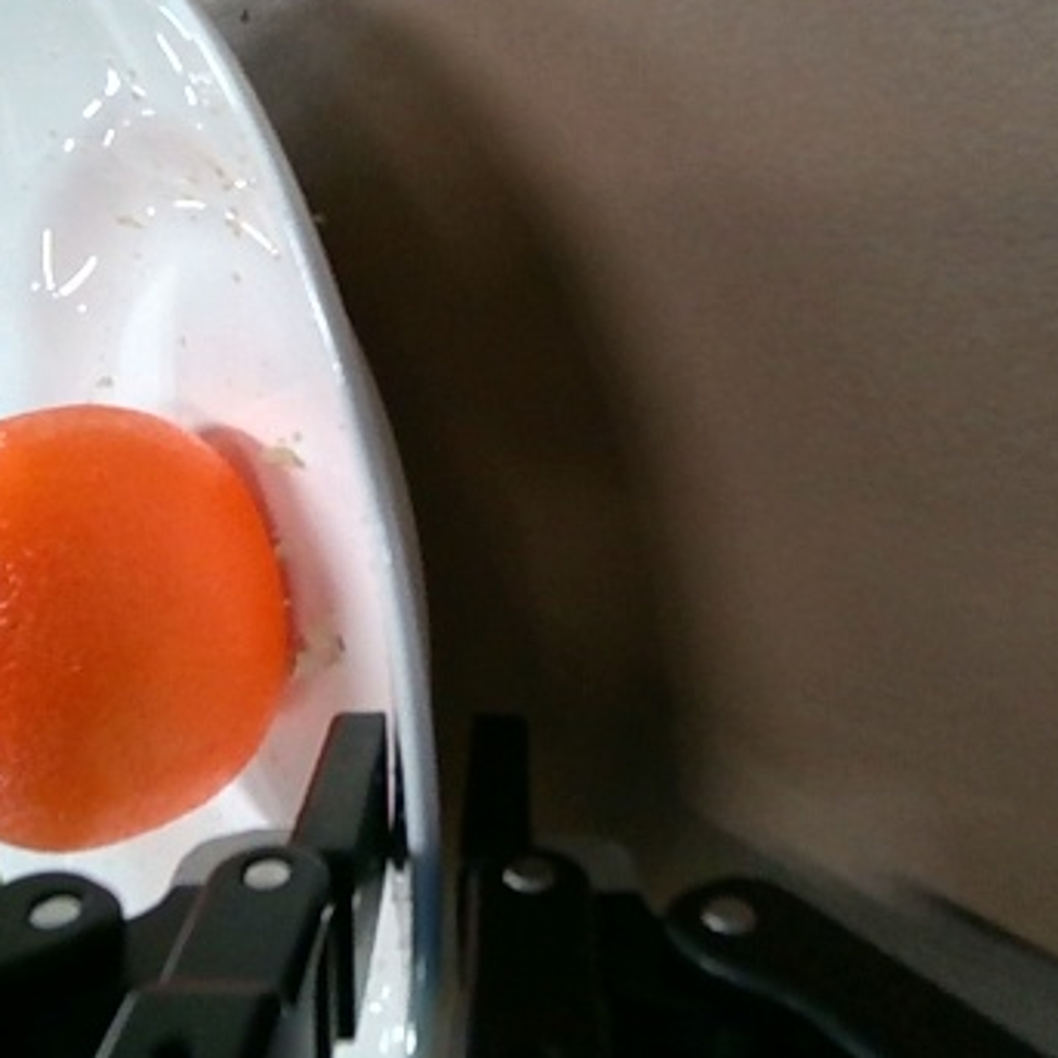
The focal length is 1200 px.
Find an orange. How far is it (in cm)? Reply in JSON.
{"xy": [87, 624], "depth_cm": 17.1}
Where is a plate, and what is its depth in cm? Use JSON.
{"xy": [100, 195], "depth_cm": 23.2}
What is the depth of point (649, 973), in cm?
11.0
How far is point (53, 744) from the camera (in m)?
0.170
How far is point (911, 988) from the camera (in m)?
0.100
